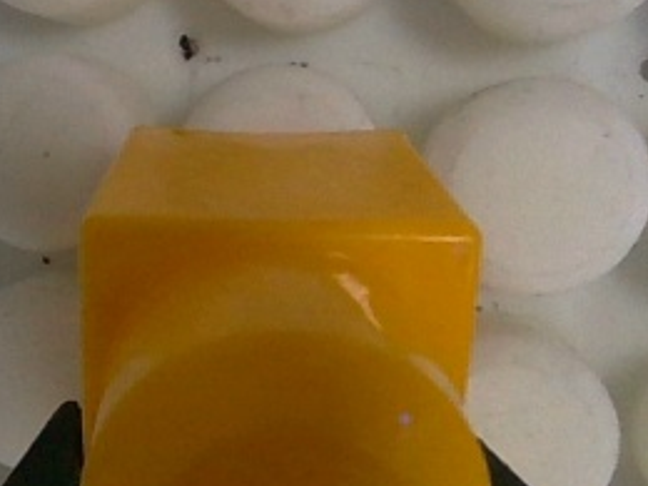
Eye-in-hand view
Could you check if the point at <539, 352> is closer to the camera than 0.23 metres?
Yes
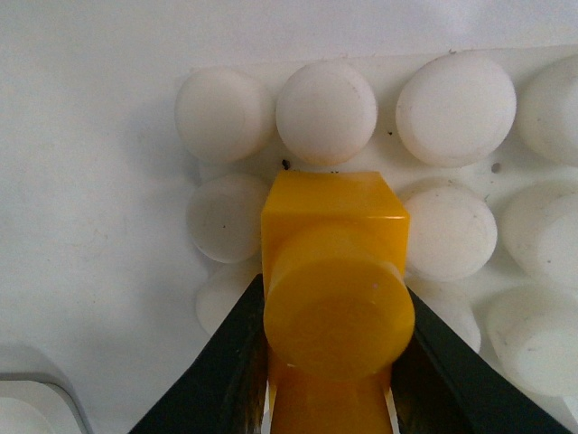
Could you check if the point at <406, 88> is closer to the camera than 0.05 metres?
No
